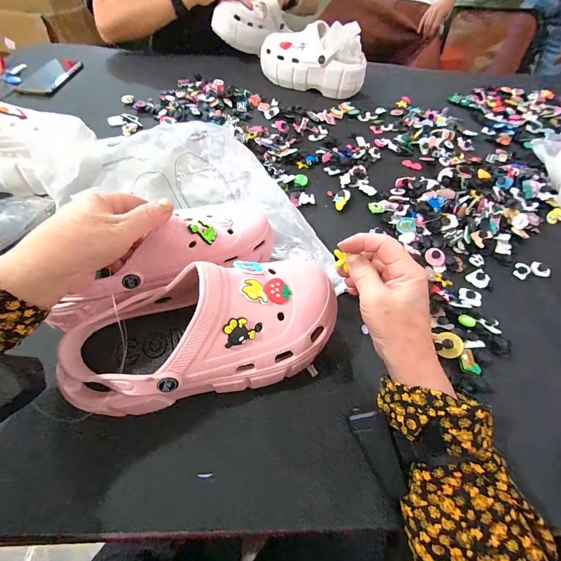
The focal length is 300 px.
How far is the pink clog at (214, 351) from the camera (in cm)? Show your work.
Edges: (55, 366), (337, 301)
Real span ≈ 25.8 cm
Apparent span = √((337 − 55)² + (366 − 301)²) = 289 px
Depth = focal length × real span ÷ apparent span = 300 × 25.8 ÷ 289 = 26.8 cm
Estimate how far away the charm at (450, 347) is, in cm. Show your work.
Edges: (434, 345), (464, 345)
Real span ≈ 3.3 cm
Apparent span = 464 − 434 = 30 px
Depth = focal length × real span ÷ apparent span = 300 × 3.3 ÷ 30 = 33.0 cm
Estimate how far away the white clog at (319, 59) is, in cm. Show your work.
Edges: (259, 59), (366, 60)
Real span ≈ 24.4 cm
Apparent span = √((366 − 259)² + (60 − 59)²) = 107 px
Depth = focal length × real span ÷ apparent span = 300 × 24.4 ÷ 107 = 68.4 cm
